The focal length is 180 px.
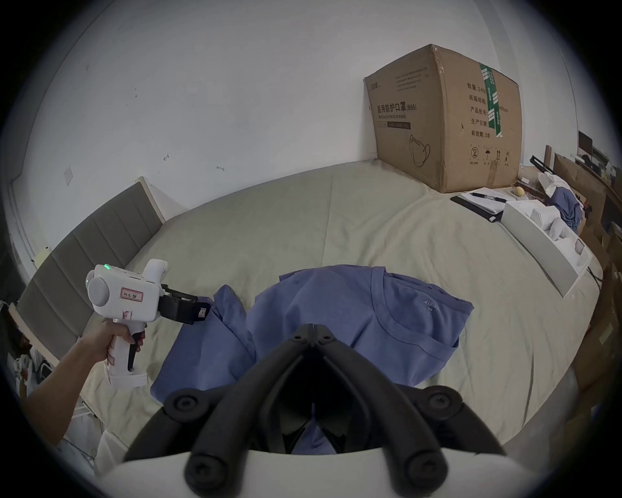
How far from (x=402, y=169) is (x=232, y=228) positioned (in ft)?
2.453

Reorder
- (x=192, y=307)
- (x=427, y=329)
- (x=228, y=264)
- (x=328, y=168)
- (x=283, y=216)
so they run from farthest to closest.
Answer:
(x=328, y=168)
(x=283, y=216)
(x=228, y=264)
(x=192, y=307)
(x=427, y=329)

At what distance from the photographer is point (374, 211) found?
1.519ft

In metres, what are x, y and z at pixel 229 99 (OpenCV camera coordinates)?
(-0.433, -0.802, 0.706)

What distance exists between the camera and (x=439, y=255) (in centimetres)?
29.5

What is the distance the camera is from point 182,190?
970 millimetres

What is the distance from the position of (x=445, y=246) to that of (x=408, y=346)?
244 mm

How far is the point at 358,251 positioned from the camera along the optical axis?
1.161ft

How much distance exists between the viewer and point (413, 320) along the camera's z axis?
0.187m

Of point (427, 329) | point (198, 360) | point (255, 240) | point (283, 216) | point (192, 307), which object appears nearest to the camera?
point (427, 329)

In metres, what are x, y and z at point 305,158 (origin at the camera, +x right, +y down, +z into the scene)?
(-0.027, -0.509, 0.958)

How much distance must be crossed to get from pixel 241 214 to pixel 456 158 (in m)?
0.784

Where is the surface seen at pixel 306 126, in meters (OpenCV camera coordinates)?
(-0.022, -0.659, 0.855)

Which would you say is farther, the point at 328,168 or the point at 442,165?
the point at 328,168

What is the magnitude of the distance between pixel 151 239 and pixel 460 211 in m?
1.446

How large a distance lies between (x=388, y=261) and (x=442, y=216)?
230 mm

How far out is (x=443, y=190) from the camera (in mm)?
488

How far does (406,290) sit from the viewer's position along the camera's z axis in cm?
21.3

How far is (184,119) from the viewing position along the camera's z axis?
0.719 m

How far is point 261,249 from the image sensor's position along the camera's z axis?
437 mm

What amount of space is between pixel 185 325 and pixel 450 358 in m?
0.429

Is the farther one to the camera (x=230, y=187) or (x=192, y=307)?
(x=230, y=187)

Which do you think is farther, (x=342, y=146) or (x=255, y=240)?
(x=342, y=146)
